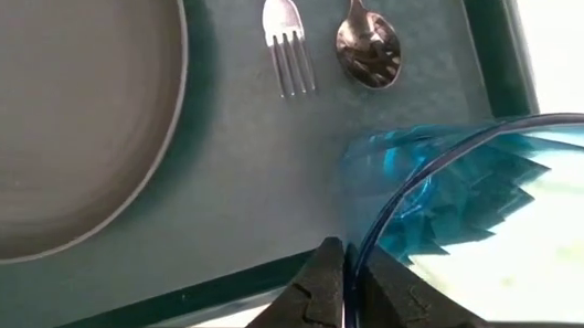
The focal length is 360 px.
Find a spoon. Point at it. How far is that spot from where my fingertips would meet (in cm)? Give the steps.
Where the fingertips would meet: pixel (347, 252), depth ≈ 10.9 cm
Spoon: pixel (367, 39), depth ≈ 22.8 cm
Forward = object depth - fingertip depth = 22.8 - 10.9 = 11.9 cm
Right of the fingertips ≈ 2.4 cm
Down from the fingertips ≈ -11.5 cm
Total distance = √(forward² + right² + down²) = √(11.9² + 2.4² + (-11.5)²) = 16.7 cm
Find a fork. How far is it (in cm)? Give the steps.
Location: (283, 29)
Opposite edges: (268, 46), (303, 38)
Span in pixels = √((303 - 268)² + (46 - 38)²) = 36 px
Actual span ≈ 2.4 cm
Distance from the camera = focal length · actual span / span in pixels = 360 · 2.4 / 36 = 24.0 cm
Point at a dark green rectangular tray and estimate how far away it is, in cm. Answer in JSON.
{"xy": [234, 210], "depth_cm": 25.1}
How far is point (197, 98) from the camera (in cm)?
24.0
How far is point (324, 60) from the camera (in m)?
0.236
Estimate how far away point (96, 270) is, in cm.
25.7
